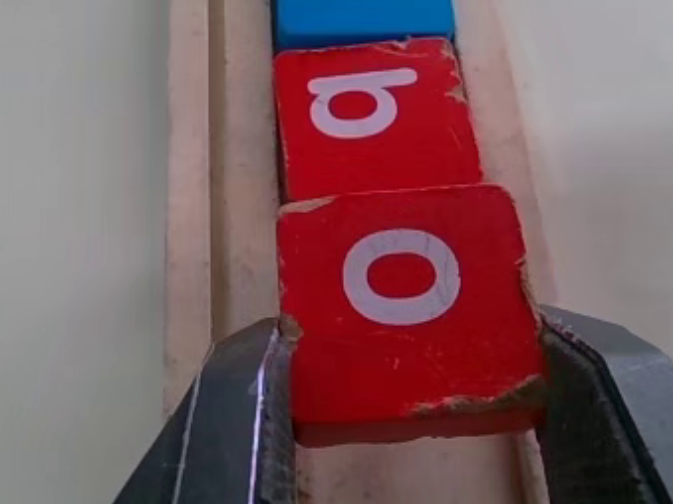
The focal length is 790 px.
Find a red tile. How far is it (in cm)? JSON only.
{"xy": [405, 304], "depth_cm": 9.7}
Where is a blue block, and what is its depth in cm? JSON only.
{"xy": [388, 0], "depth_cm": 13.5}
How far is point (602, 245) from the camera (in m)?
0.13
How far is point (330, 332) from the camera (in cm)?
9.6
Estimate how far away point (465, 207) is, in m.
0.10
